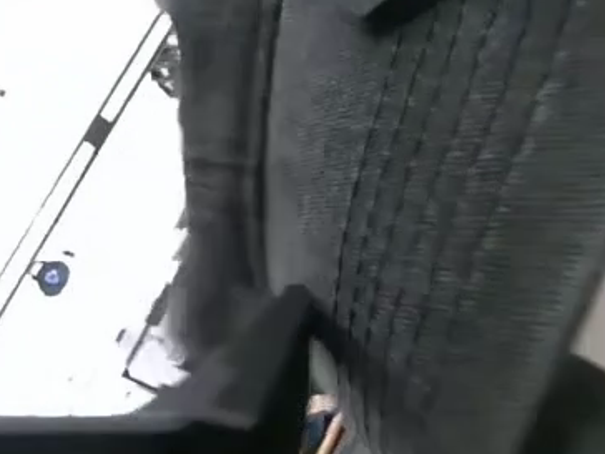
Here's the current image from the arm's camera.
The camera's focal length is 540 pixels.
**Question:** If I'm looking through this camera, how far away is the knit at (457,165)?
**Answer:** 8.0 centimetres

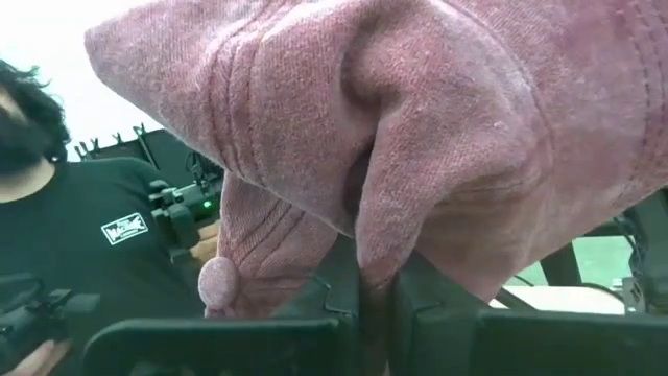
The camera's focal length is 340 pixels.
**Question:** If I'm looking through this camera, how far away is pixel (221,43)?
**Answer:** 9.4 centimetres

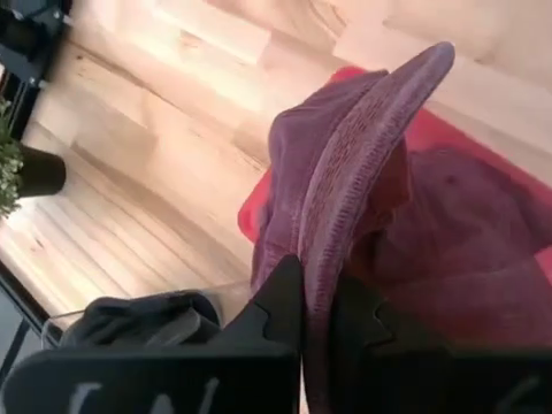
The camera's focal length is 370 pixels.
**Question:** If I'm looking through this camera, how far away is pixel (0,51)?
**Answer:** 60.4 centimetres

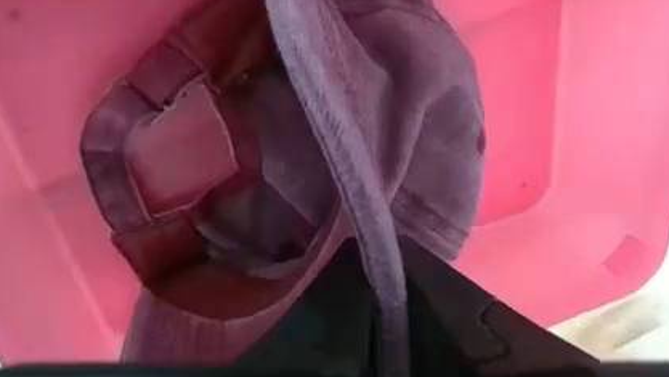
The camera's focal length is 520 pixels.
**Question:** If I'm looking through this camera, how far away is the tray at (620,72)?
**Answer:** 26.9 centimetres

